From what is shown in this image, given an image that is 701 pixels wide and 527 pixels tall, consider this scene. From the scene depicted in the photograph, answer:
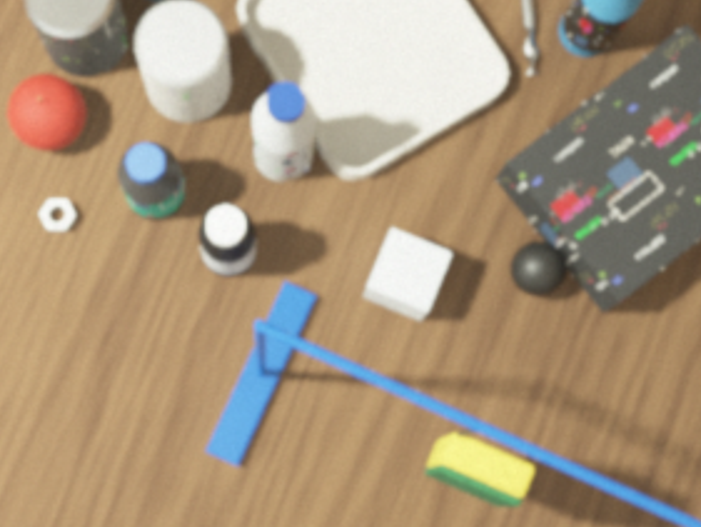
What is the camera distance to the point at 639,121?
1.131 m

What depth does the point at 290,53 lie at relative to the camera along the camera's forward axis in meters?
1.184

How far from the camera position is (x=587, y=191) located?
111.7 cm

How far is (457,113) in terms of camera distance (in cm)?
116.2

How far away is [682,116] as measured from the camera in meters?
1.134

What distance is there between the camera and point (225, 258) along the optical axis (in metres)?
1.071

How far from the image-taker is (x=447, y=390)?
3.743ft

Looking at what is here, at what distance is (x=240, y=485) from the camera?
1116 millimetres

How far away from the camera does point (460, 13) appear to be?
1196mm
